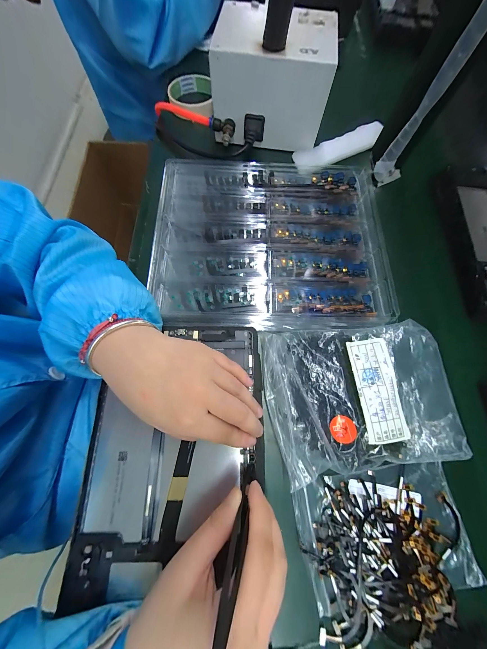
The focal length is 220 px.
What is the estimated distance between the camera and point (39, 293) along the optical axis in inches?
8.19

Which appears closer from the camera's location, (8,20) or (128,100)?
(128,100)

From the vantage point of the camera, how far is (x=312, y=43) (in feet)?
0.862

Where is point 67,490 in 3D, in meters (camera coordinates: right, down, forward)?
(-0.242, 0.228, 0.306)

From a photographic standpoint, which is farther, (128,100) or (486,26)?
(128,100)

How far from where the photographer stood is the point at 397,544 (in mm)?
198

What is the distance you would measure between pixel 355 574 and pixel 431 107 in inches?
19.19

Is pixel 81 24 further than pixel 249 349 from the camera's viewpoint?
Yes

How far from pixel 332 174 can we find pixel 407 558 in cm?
41.9

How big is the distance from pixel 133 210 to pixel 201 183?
2.054ft

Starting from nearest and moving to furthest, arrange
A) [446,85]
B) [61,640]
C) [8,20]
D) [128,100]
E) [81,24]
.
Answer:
1. [61,640]
2. [446,85]
3. [81,24]
4. [128,100]
5. [8,20]

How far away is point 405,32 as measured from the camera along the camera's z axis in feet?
1.487

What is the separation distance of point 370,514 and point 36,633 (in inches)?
10.14

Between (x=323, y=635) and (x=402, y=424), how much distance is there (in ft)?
0.596

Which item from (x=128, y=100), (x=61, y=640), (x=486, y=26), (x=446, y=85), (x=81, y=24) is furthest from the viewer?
(x=128, y=100)

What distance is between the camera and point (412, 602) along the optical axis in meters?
0.185

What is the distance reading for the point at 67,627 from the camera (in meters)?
0.149

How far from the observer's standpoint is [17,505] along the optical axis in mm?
260

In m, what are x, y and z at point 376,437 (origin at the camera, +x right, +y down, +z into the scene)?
(0.124, 0.106, 0.209)

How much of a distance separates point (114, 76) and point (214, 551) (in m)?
0.856

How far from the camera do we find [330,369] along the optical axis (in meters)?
0.236

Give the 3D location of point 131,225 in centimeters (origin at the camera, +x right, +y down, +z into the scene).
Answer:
(-41.6, -36.9, 83.3)

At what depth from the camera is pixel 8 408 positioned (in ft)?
0.667
